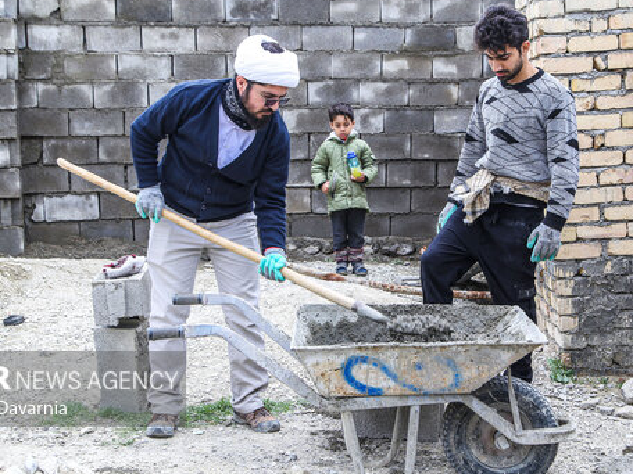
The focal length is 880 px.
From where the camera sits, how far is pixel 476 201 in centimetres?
404

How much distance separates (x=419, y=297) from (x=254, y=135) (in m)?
2.61

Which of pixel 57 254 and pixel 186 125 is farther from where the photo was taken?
pixel 57 254

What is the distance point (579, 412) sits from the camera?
4585 mm

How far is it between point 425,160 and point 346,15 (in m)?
1.52

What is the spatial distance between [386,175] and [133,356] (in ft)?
14.4

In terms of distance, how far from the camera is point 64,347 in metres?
5.35

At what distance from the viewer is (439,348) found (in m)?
3.23

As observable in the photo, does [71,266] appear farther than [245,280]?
Yes

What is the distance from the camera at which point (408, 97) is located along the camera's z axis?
8142 millimetres

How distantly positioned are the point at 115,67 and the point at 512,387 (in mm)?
5462

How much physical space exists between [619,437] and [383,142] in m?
4.43

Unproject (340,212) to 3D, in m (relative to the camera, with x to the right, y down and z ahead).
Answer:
(0.21, -0.21, 7.66)

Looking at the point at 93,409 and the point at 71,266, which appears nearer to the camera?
the point at 93,409

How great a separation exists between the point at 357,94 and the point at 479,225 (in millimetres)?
4218

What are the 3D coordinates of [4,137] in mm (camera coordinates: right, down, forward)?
(-2703, -861, 7566)

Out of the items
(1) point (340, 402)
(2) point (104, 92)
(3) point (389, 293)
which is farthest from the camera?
(2) point (104, 92)

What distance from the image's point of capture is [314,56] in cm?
803

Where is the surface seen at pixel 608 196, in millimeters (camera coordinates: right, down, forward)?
(1648, -231, 4958)

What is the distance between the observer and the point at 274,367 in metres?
3.48

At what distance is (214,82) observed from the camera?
4.07 meters

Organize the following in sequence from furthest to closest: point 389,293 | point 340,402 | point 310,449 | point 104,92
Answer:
point 104,92 → point 389,293 → point 310,449 → point 340,402

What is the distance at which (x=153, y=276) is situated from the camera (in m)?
4.21
